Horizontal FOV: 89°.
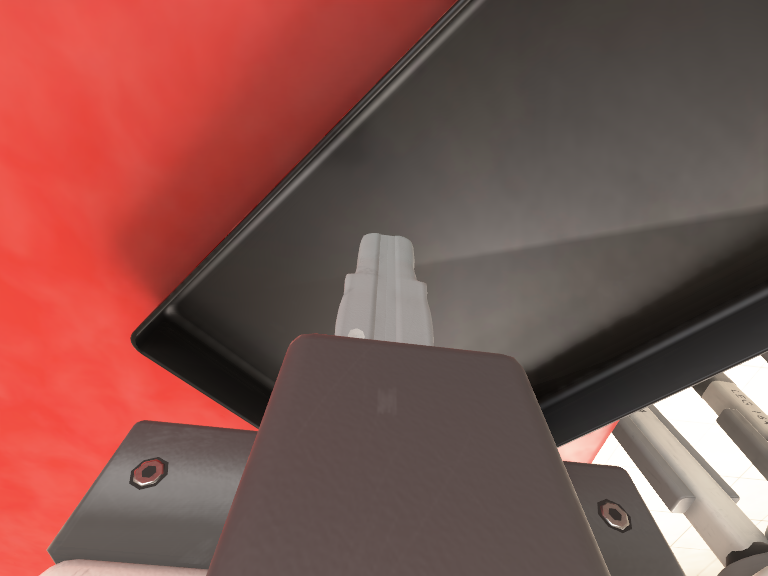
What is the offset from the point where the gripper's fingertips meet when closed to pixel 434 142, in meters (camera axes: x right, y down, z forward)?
(0.022, -0.051, 0.008)

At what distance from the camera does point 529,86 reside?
16.4 centimetres

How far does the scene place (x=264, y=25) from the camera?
0.16 m

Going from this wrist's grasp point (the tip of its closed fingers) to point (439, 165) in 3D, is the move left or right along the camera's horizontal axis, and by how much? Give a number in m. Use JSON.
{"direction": "right", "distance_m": 0.025}

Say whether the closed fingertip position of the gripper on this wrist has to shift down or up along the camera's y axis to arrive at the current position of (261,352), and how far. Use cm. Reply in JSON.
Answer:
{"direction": "down", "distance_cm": 5.6}

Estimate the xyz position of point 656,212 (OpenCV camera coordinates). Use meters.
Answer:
(0.135, -0.037, 0.191)

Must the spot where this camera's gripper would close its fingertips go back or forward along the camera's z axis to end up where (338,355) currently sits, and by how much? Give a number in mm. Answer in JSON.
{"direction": "back", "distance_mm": 121}

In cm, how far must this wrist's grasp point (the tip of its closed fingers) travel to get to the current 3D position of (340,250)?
4.5

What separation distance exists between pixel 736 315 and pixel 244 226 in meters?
0.26

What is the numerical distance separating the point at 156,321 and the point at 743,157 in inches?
12.01

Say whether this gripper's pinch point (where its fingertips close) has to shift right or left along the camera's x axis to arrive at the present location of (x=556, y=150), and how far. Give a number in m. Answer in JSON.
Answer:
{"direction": "right", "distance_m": 0.078}

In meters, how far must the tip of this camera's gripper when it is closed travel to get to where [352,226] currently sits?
0.04

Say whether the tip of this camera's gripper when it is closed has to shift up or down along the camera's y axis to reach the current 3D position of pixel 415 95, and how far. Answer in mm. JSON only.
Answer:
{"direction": "up", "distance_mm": 67}

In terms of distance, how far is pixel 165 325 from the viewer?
0.730 ft

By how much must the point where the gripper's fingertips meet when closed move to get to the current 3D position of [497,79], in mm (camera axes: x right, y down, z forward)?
(47, -72, -5)

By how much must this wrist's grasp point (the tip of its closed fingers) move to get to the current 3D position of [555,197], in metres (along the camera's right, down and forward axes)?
(0.083, -0.029, 0.020)

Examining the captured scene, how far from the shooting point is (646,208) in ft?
0.62

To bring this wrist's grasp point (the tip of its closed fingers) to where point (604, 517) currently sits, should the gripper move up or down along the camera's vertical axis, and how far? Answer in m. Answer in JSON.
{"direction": "down", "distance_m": 0.049}

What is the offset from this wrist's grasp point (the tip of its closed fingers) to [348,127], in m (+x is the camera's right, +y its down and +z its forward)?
(-0.016, -0.056, 0.005)

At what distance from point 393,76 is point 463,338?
0.15 meters
